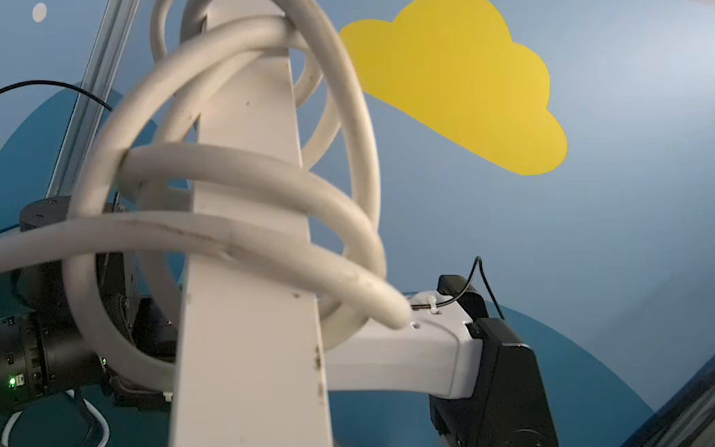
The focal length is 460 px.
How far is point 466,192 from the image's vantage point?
73.0 centimetres

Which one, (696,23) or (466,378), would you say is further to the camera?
(696,23)

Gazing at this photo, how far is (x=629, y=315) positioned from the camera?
2.570 ft

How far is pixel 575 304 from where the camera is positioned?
0.778 meters

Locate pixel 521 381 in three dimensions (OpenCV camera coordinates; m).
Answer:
(0.101, 0.097, 0.349)

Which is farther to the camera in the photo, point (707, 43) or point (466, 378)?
point (707, 43)

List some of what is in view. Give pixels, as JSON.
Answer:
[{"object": "cord", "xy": [233, 170]}]

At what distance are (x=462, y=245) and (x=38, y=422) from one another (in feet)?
2.018

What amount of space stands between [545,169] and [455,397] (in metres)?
0.454

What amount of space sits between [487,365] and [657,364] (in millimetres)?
572

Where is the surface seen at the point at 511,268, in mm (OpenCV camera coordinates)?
(211, 60, 762)

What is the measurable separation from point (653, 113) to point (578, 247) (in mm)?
187

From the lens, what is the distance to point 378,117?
69.9 centimetres

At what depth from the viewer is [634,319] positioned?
78.5 centimetres

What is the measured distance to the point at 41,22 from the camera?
492mm

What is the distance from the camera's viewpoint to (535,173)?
726mm

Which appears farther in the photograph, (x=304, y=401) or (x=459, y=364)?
(x=459, y=364)

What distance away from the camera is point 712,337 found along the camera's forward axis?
79.3cm
